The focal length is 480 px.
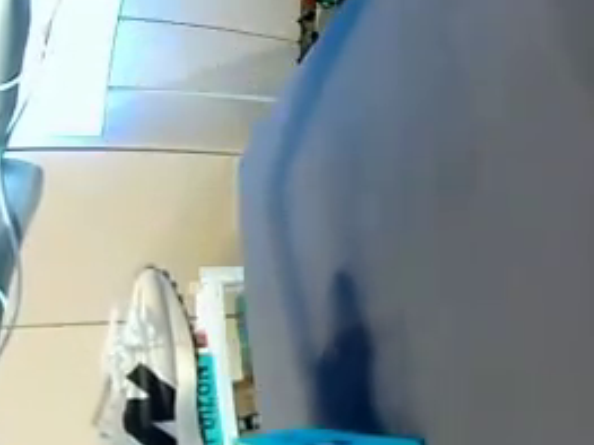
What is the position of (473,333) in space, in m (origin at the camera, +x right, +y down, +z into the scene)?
(0.160, 0.102, 0.408)

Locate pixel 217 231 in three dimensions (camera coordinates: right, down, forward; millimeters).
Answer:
(-404, 39, 2410)

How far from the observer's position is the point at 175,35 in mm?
2551

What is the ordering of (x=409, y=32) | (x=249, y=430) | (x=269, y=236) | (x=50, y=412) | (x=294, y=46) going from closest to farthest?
1. (x=409, y=32)
2. (x=269, y=236)
3. (x=249, y=430)
4. (x=50, y=412)
5. (x=294, y=46)

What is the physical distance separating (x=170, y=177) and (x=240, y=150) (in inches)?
15.82

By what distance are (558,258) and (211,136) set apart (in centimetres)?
227.6

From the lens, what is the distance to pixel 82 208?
216.0cm

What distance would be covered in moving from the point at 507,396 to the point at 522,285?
0.328 feet

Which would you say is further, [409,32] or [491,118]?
[409,32]

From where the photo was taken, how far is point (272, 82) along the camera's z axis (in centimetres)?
274.0

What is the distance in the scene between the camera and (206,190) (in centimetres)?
240.6

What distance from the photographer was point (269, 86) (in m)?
2.73

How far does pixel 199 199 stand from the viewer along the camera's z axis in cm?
238.8

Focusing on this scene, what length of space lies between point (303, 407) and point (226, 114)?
6.478 feet

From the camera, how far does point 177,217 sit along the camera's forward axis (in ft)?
7.67

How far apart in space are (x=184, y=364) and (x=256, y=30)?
103.64 inches

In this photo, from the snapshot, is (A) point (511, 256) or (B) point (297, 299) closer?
(A) point (511, 256)

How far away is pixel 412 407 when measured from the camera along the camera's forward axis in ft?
1.62

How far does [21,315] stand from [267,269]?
1.69m

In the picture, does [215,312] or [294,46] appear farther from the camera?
[294,46]

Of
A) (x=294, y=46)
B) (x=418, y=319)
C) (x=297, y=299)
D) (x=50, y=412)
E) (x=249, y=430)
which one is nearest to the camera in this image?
(x=418, y=319)

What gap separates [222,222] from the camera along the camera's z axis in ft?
7.96

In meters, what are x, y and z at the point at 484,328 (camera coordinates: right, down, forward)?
(0.165, 0.094, 0.394)
